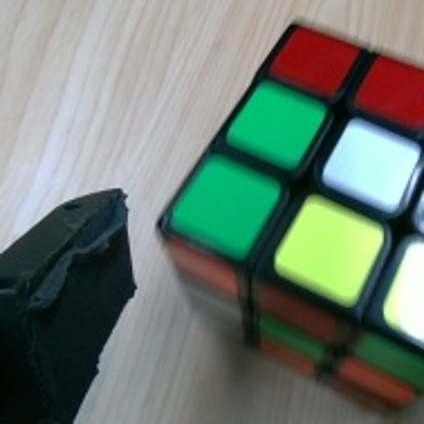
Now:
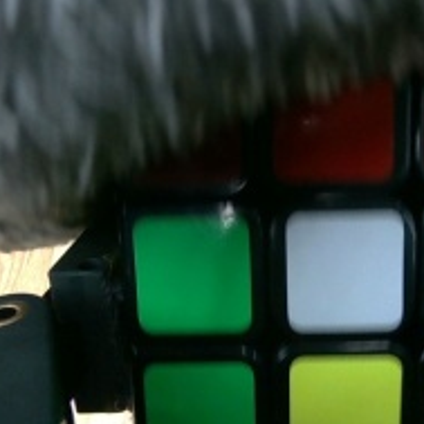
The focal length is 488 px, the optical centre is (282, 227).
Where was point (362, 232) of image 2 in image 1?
moved
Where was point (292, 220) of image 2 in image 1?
moved
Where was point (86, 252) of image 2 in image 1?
on the gripper
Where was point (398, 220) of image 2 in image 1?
moved
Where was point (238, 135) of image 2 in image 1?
moved
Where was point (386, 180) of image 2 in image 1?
moved
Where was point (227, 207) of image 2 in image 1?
moved
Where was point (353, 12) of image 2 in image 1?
moved
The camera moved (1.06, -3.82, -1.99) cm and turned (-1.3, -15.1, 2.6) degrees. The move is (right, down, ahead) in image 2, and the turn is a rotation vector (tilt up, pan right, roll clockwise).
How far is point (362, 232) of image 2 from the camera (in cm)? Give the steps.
Match in image 1: it moved, so can't triangulate
Depth by eye ≈ 7.0 cm
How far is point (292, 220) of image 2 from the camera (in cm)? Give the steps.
Match in image 1: it moved, so can't triangulate
Depth by eye ≈ 7.0 cm
